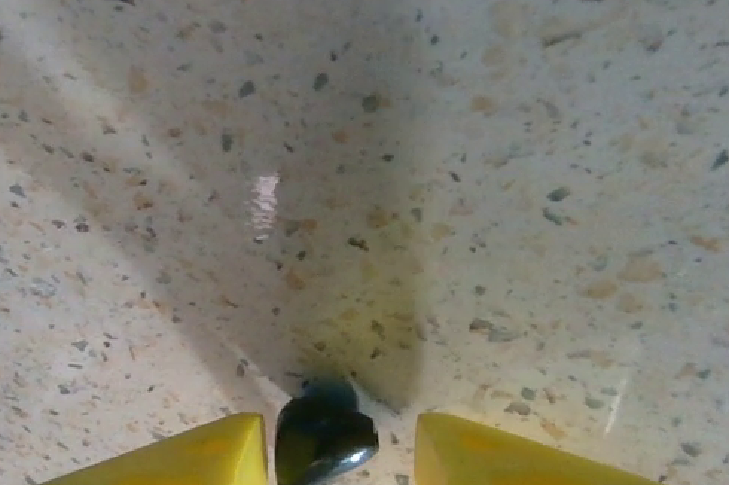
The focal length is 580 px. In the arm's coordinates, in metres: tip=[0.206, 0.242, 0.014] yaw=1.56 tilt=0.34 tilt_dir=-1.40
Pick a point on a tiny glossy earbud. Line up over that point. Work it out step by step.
Tiny glossy earbud: at (322, 439)
Going straight down, the gripper lands at: (339, 441)
Gap right in the picture ~ -0.001 m
Gap up in the picture ~ 0.003 m
Picture right, in the arm's axes = (cos(yaw), sin(yaw)) = (cos(1.56), sin(1.56)) = (0.011, 1.000)
Picture up, in the arm's axes = (-sin(yaw), cos(yaw)) = (-1.000, 0.011)
Move = gap right * picture right + gap up * picture up = -0.001 * (0.011, 1.000) + 0.003 * (-1.000, 0.011) = (-0.003, -0.001) m
New position = tip + move = (0.206, 0.242) + (-0.003, -0.001) = (0.203, 0.241) m
Distance to move = sqrt((-0.003)**2 + (-0.001)**2) = 0.003 m
Already lined up (within 0.02 m)? 0.003 < 0.02, so yes
